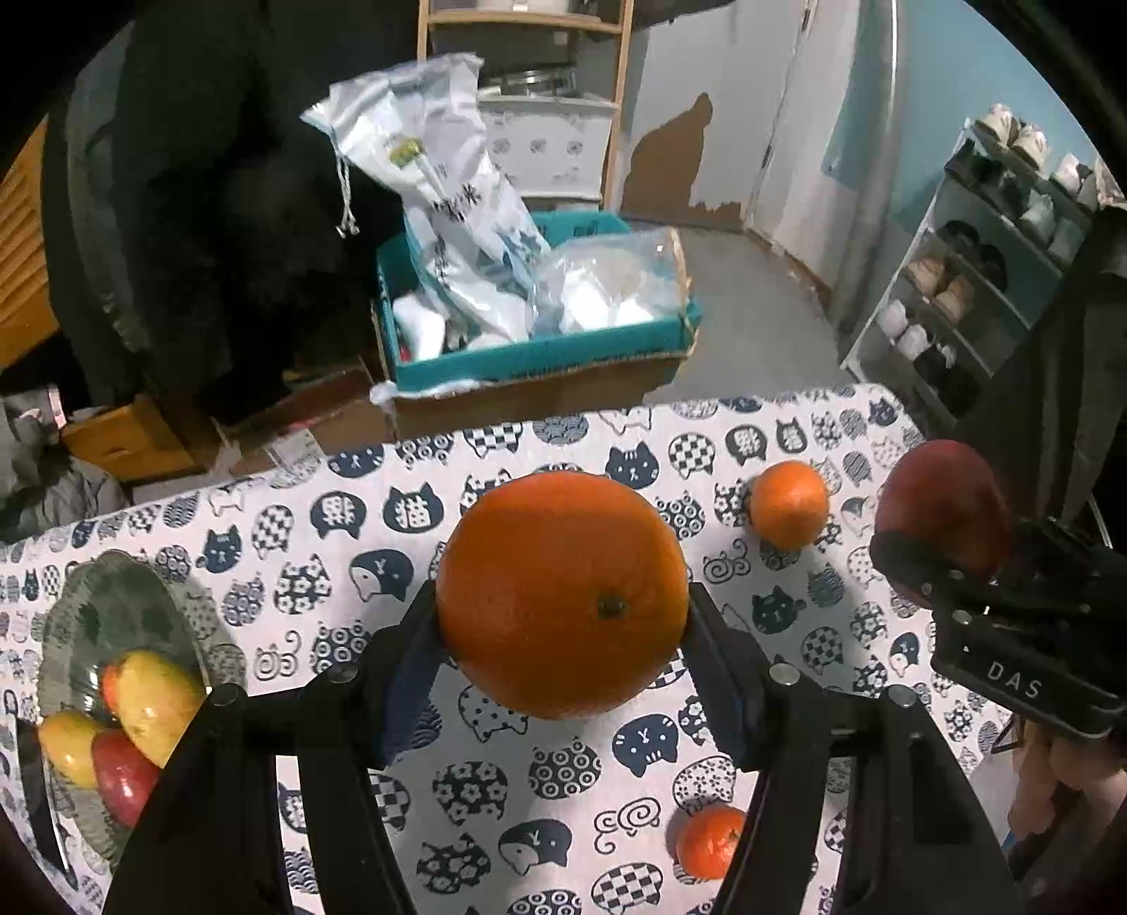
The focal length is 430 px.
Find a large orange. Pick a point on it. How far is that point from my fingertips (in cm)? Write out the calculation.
Where the fingertips would meet: pixel (559, 587), depth ≈ 13.1 cm
Large orange: pixel (561, 576), depth ≈ 9.0 cm
Ahead = object depth - fingertip depth = 9.0 - 13.1 = -4.1 cm
Right of the fingertips ≈ 0.0 cm
Down from the fingertips ≈ -1.3 cm
Straight-line distance = √(ahead² + right² + down²) = √((-4.1)² + 0.0² + (-1.3)²) = 4.3 cm
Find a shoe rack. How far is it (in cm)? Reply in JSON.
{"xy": [925, 379], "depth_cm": 78.8}
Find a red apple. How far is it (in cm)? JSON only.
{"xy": [921, 493], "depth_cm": 12.5}
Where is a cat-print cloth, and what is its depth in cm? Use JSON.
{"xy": [506, 811], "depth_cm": 17.8}
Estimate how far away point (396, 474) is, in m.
0.270
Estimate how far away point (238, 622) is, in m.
0.206
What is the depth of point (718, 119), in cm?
109.0
